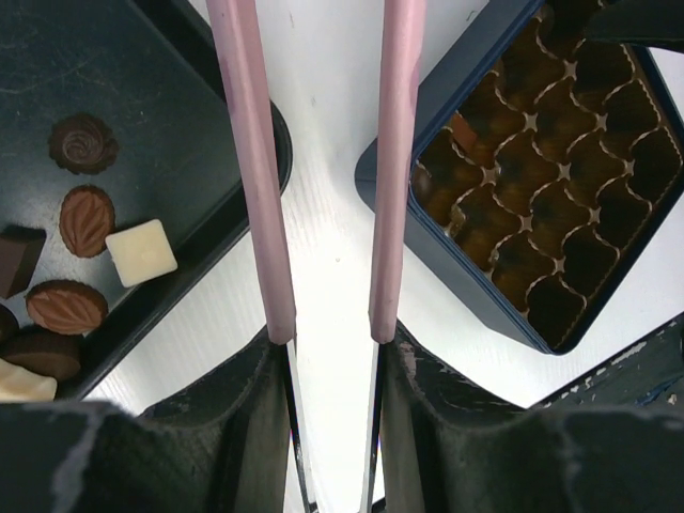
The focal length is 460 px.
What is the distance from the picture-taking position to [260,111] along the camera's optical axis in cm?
7.9

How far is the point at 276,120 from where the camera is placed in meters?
0.23

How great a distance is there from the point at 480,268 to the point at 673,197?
0.17 meters

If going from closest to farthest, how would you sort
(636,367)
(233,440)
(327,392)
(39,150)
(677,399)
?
(233,440)
(39,150)
(327,392)
(636,367)
(677,399)

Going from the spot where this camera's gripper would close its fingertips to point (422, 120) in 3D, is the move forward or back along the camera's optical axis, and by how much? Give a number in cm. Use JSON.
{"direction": "forward", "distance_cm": 9.6}

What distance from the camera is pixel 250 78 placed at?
0.08 m

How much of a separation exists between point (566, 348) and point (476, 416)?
27.7 centimetres

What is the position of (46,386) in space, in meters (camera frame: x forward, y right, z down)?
(0.216, -0.140, 0.062)

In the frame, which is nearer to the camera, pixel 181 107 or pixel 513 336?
pixel 181 107

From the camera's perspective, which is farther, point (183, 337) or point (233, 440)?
point (183, 337)

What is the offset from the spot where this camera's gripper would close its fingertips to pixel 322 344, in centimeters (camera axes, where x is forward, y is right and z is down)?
(14.7, -1.0, 3.7)

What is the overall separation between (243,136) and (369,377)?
10.23 inches

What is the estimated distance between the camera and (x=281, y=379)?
0.10 meters

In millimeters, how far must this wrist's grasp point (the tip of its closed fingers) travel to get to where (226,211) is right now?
128

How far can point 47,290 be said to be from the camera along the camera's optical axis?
0.22 m

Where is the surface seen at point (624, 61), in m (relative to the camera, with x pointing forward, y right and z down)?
(0.294, 0.181, -0.125)

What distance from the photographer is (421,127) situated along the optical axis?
0.24m

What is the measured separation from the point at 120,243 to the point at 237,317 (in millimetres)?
79

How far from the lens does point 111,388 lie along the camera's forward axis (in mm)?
248

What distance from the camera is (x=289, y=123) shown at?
0.26 m

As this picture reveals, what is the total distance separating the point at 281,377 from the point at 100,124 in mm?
179

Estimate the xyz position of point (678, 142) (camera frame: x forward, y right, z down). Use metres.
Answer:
(0.322, 0.236, -0.080)

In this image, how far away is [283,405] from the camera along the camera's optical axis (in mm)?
106

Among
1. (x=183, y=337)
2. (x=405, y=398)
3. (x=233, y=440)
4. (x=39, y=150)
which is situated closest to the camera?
(x=233, y=440)

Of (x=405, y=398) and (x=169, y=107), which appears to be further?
(x=169, y=107)

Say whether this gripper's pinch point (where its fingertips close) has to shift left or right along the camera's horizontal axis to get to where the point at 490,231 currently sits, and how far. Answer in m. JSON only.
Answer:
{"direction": "right", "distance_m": 0.096}

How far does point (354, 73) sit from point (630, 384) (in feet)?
1.28
